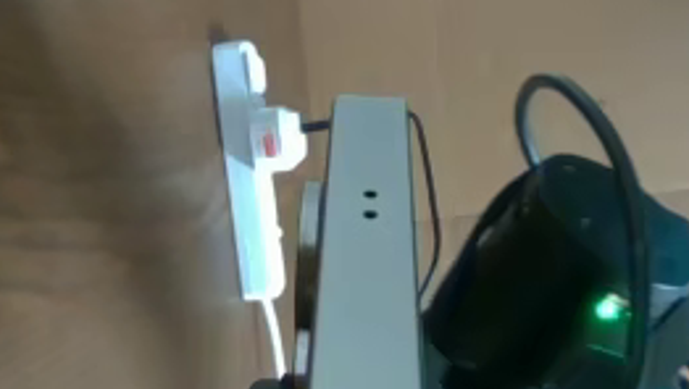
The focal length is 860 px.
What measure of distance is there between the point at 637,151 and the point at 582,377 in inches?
33.47

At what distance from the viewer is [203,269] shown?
1.963 feet

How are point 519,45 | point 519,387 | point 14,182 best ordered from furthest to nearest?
point 519,45, point 14,182, point 519,387

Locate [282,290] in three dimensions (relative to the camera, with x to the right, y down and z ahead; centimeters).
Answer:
(-5.1, 7.8, 71.5)

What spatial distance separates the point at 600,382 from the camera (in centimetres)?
25.1

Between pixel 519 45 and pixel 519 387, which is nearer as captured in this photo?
pixel 519 387

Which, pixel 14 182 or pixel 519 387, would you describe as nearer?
pixel 519 387

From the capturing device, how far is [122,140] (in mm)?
478

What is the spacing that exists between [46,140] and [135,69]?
0.432ft

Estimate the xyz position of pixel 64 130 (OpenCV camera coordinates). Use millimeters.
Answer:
(-134, -31, 409)

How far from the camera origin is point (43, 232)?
380mm

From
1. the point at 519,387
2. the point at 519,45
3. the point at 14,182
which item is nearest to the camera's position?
the point at 519,387

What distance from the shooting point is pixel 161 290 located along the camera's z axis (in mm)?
514

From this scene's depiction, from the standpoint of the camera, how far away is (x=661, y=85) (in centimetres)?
102.9

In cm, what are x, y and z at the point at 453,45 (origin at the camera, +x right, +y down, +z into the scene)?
(13.8, -18.9, 107.0)

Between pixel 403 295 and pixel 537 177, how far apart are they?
18.1 cm

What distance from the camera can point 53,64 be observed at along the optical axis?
1.333 ft

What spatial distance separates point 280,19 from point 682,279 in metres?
0.77

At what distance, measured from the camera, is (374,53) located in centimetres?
108.8

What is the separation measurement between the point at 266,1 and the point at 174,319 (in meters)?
0.48

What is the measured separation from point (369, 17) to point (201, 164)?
529mm

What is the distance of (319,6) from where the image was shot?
109.4 cm

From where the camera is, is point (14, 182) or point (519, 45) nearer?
point (14, 182)
